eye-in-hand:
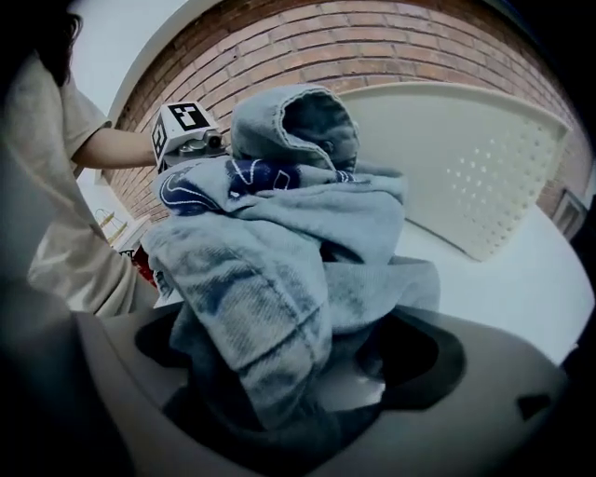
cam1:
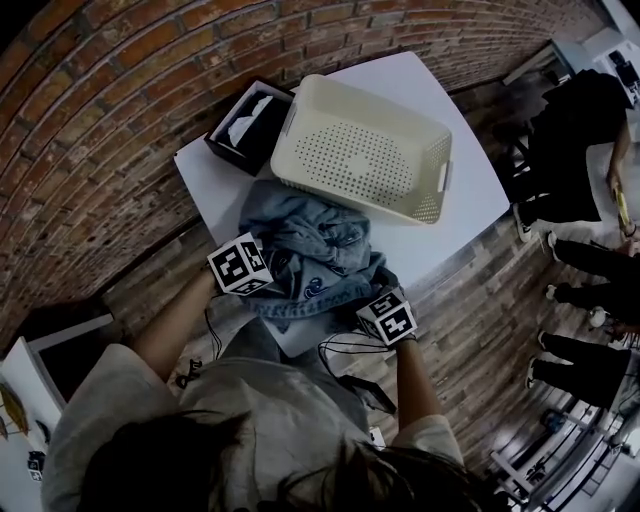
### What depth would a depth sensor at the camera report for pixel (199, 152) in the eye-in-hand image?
15.8 cm

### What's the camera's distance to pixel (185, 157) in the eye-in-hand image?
14.7 cm

